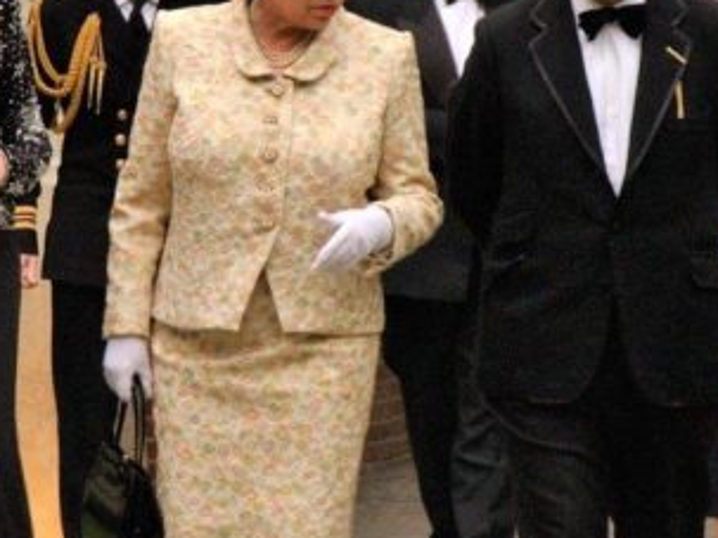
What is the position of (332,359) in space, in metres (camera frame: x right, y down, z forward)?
(-0.05, 0.18, 13.61)

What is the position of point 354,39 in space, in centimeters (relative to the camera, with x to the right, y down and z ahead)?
(-1, -47, 1387)

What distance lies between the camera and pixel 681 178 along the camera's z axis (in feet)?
42.2

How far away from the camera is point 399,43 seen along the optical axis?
45.6 feet

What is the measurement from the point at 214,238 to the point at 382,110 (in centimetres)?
45

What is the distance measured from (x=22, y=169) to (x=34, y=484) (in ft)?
21.4

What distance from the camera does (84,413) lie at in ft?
61.1

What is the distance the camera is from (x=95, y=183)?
1866 cm

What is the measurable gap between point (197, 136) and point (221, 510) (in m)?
0.76

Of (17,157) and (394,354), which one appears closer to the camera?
(17,157)

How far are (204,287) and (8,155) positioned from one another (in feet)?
1.66

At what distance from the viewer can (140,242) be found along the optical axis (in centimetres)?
1375

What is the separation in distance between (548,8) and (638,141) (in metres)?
0.36

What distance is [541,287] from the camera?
12.9 metres

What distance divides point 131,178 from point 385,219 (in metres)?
0.70

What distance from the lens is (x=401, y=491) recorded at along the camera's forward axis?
2411 centimetres

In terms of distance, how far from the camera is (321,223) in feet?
44.4

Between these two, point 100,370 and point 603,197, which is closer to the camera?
point 603,197

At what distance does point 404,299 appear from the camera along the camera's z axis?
61.6ft

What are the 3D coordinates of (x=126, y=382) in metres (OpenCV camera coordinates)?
(-0.47, 0.23, 13.66)
